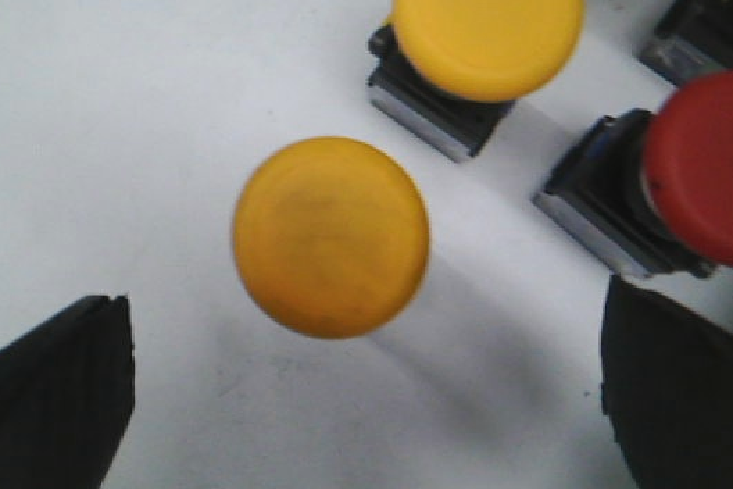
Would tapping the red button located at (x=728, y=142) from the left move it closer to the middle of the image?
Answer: no
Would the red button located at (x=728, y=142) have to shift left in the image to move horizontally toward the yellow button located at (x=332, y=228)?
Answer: yes
